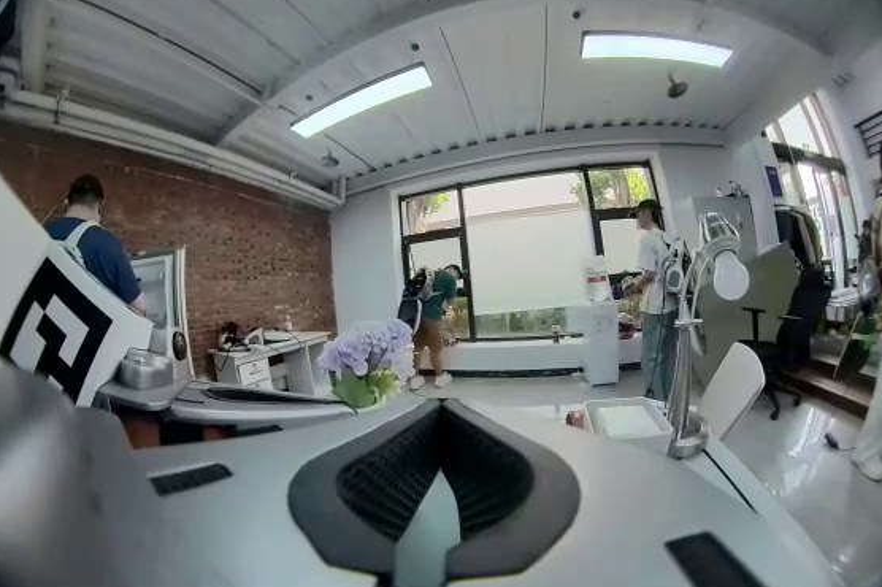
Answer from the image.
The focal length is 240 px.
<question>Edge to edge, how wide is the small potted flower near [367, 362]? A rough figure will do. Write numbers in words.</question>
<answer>Twelve centimetres.</answer>
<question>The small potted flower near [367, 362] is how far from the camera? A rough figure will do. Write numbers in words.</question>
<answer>Twenty-nine centimetres.</answer>
